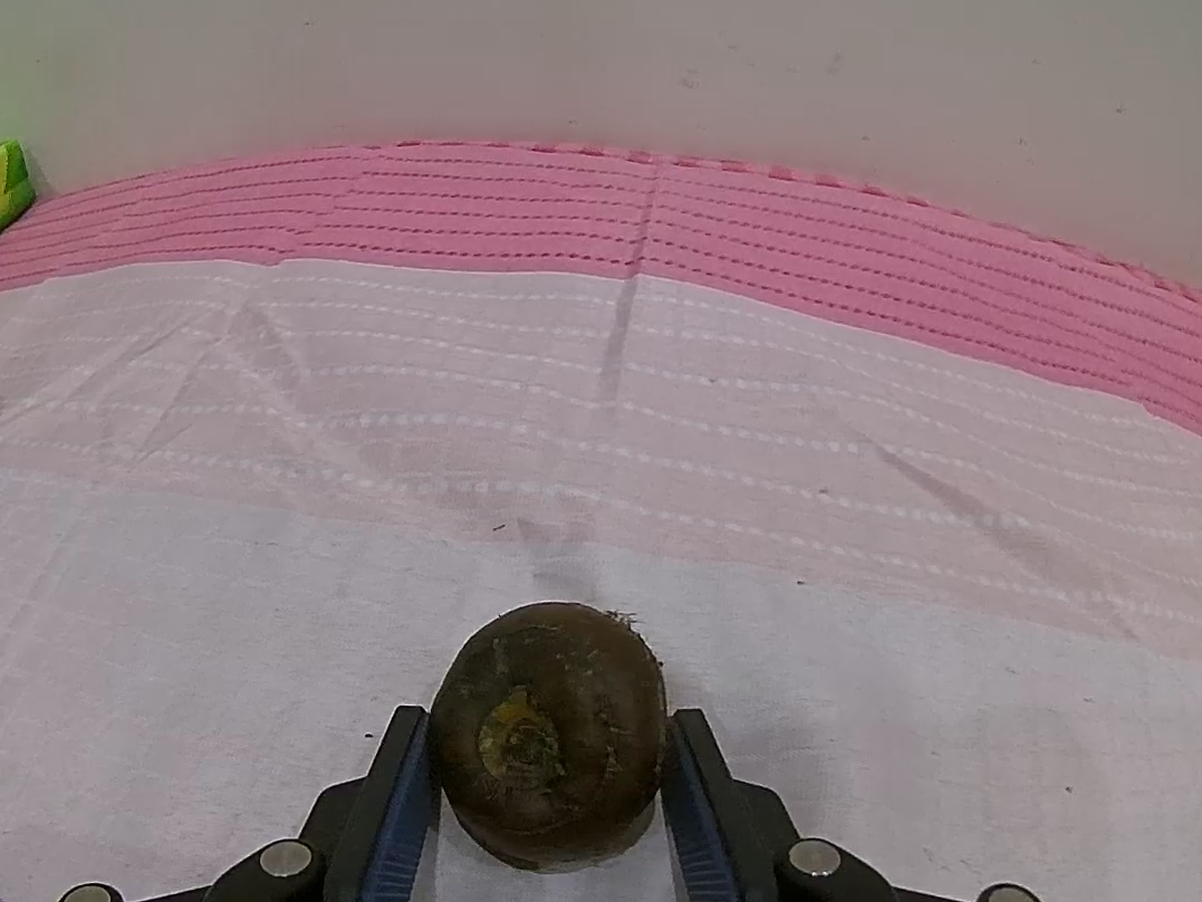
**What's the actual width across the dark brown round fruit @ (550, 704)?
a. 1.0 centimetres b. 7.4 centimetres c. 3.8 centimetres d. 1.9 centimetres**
c

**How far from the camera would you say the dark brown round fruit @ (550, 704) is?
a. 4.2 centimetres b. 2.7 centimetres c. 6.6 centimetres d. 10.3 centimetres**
d

